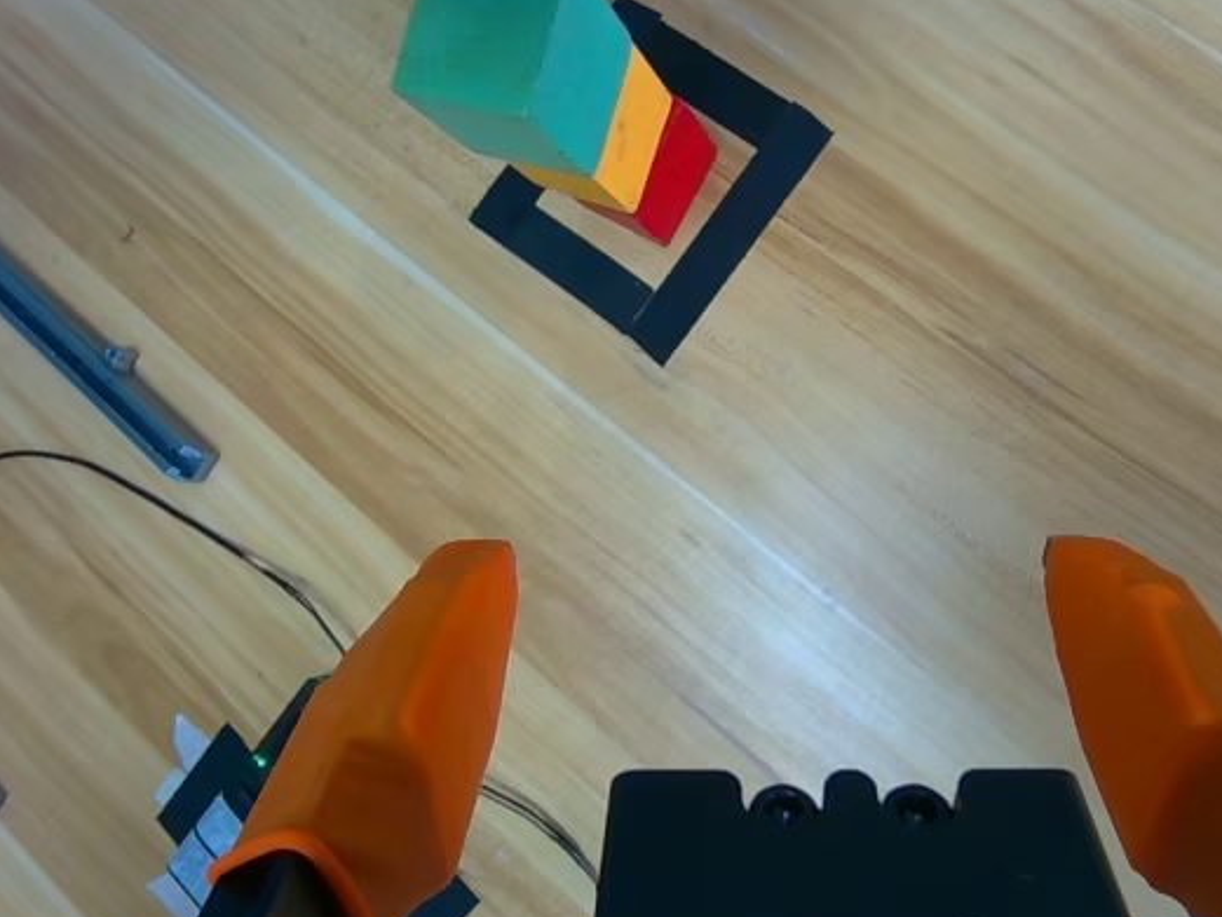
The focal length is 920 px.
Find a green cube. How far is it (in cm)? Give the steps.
Location: (510, 48)
Edge pixels: (408, 21), (623, 80)
Apparent size = √((623 − 408)² + (80 − 21)²) = 223 px
Physical size ≈ 5.6 cm
Depth = focal length × physical size / apparent size = 920 × 5.6 / 223 = 23.1 cm
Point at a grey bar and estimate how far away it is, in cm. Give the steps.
Location: (102, 371)
Edge pixels: (75, 386), (116, 344)
Apparent size = √((116 − 75)² + (386 − 344)²) = 59 px
Physical size ≈ 2.4 cm
Depth = focal length × physical size / apparent size = 920 × 2.4 / 59 = 37.4 cm
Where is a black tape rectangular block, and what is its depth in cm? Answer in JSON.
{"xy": [735, 198], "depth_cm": 33.1}
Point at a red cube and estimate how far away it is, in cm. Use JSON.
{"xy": [679, 170], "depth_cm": 30.9}
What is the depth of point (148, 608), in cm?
39.2
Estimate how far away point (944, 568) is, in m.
0.310
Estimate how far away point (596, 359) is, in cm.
34.3
